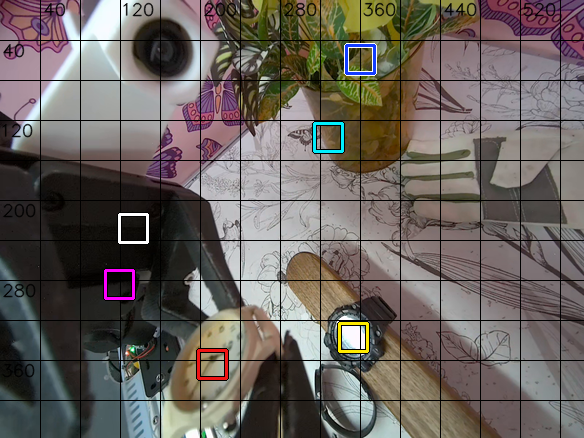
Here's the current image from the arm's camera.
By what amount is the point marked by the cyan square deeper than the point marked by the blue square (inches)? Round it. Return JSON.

{"result_in": 6}

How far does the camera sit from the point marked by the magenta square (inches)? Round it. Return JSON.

{"result_in": 5}

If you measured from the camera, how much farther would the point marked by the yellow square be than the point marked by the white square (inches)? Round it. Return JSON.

{"result_in": 5}

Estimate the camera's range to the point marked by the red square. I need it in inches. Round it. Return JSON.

{"result_in": 3}

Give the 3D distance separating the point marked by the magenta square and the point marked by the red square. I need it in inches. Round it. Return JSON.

{"result_in": 3}

